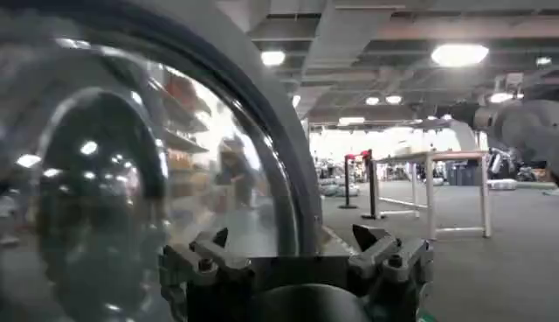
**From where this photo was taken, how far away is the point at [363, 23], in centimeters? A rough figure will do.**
515 cm

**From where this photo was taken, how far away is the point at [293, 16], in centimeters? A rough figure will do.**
593 cm

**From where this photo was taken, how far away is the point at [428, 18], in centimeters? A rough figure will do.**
610 cm

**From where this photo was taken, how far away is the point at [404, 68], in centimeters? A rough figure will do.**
771 cm

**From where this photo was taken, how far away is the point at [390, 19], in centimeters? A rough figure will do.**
608 cm

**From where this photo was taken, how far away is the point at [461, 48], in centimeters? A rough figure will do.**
665 cm

